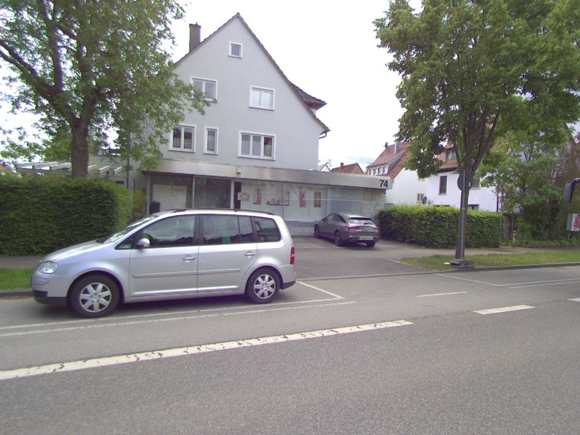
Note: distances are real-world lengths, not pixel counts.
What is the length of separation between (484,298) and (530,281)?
132 inches

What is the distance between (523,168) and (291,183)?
13.8m

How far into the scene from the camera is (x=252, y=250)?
22.1ft

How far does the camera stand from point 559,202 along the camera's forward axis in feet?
75.1

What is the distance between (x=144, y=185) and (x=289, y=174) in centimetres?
761

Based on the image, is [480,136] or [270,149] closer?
[480,136]

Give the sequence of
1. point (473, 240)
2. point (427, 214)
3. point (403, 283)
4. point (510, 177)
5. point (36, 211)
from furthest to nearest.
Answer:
point (510, 177)
point (473, 240)
point (427, 214)
point (36, 211)
point (403, 283)

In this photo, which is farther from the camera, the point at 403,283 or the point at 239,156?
the point at 239,156

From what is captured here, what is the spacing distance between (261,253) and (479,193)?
3383 centimetres

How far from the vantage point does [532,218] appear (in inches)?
882

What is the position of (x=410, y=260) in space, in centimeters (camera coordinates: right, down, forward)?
(408, 141, 1296)

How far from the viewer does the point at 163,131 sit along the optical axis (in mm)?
20527

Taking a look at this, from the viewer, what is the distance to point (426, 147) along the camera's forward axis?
595 inches

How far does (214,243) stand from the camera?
21.0 ft

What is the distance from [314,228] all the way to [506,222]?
1405cm

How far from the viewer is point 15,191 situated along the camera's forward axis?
436 inches

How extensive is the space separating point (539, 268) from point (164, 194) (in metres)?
17.2

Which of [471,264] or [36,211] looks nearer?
[36,211]

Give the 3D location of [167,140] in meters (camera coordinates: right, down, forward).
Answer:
(-6.49, -3.93, 20.70)

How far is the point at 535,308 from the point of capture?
6.84m

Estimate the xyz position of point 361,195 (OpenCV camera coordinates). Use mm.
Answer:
(4145, -1216, 22329)

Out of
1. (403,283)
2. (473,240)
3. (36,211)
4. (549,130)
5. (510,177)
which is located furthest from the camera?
(510,177)

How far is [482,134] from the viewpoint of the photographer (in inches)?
615
